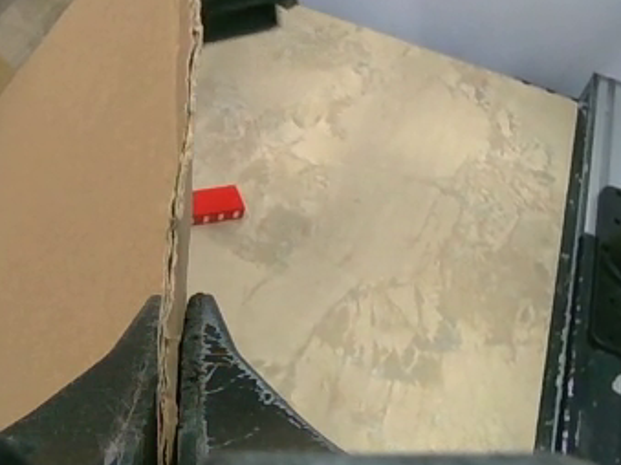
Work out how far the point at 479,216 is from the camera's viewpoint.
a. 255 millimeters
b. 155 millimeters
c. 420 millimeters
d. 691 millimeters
d. 691 millimeters
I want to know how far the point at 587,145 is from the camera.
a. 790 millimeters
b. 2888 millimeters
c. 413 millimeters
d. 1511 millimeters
a. 790 millimeters
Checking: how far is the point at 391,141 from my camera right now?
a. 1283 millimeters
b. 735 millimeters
b. 735 millimeters
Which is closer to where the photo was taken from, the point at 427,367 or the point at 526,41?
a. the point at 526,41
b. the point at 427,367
b. the point at 427,367
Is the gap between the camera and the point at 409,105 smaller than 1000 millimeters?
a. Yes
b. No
a. Yes
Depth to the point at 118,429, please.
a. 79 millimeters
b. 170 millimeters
a. 79 millimeters
